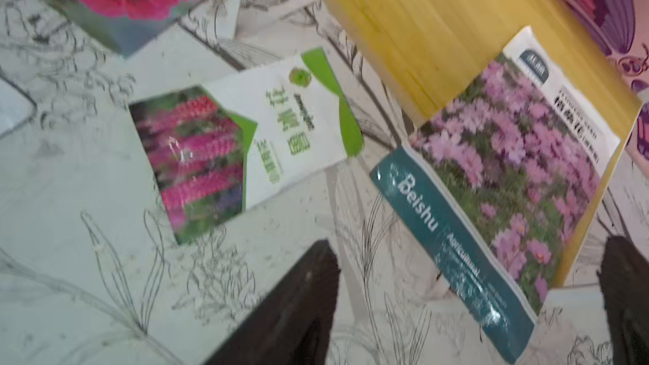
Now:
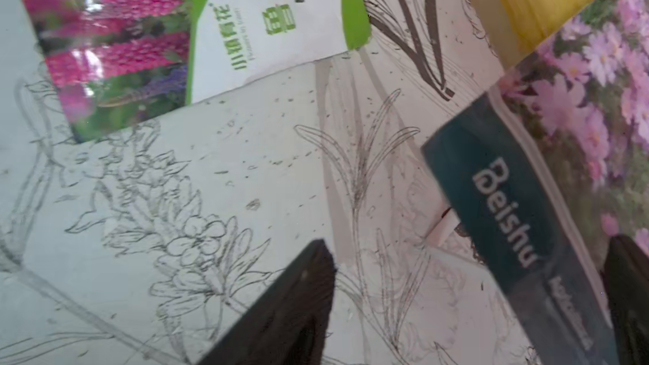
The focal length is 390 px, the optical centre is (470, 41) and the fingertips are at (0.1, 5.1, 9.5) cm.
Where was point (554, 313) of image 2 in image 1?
[453, 256]
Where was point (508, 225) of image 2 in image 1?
[420, 209]
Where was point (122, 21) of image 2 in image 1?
[202, 161]
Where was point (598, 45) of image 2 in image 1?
[470, 112]
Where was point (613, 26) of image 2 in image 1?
[481, 99]
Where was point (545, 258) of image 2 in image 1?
[442, 224]
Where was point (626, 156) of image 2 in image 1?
[500, 171]
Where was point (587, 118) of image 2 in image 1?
[463, 151]
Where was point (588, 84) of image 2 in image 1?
[463, 133]
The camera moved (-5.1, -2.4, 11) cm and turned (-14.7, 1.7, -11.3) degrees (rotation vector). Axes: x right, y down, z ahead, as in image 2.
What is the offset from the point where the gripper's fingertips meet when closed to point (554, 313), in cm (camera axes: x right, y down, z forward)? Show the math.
Match in image 1: (453, 256)
Lens distortion: small
With the camera's turn undone = (453, 256) rotated by (14.7, -1.7, 11.3) degrees = (415, 133)
Disparity in y = 133 - 313 = -180 px
Pixels from centre = 133 - 41 = 92 px
Depth = (focal length * move down - pixels from centre * move ahead) / disparity = (390 * (-2.4) - 92 * 11) / (-180) = (-936 - 1012) / (-180) = -1948 / (-180) = 10.8 cm
Right of the camera: about 2.3 cm
Down from the camera: about 7.1 cm
Offset = (right, down, depth) - fingertips = (2.3, 7.1, 10.8) - (0.1, 5.1, 9.5) = (2.2, 2.0, 1.3) cm
Would the fingertips close on that exact spot? no
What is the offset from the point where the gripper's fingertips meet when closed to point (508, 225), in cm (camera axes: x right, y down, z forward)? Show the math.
Match in image 1: (420, 209)
Lens distortion: small
With the camera's turn undone = (420, 209) rotated by (14.7, -1.7, 11.3) degrees = (391, 88)
Disparity in y = 88 - 225 = -137 px
Pixels from centre = 88 - 41 = 47 px
Depth = (focal length * move down - pixels from centre * move ahead) / disparity = (390 * (-2.4) - 47 * 11) / (-137) = (-936 - 517) / (-137) = -1453 / (-137) = 10.6 cm
Right of the camera: about 1.1 cm
Down from the camera: about 4.7 cm
Offset = (right, down, depth) - fingertips = (1.1, 4.7, 10.6) - (0.1, 5.1, 9.5) = (1.0, -0.4, 1.1) cm
Would the fingertips close on that exact spot? maybe
